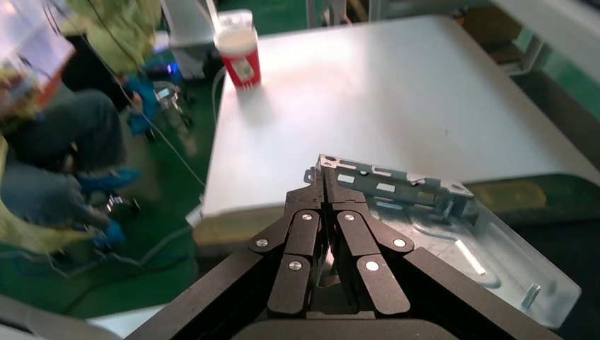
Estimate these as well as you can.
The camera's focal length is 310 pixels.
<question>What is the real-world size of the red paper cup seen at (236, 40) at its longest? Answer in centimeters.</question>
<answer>11.4</answer>
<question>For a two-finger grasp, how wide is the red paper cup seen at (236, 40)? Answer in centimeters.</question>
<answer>6.5</answer>
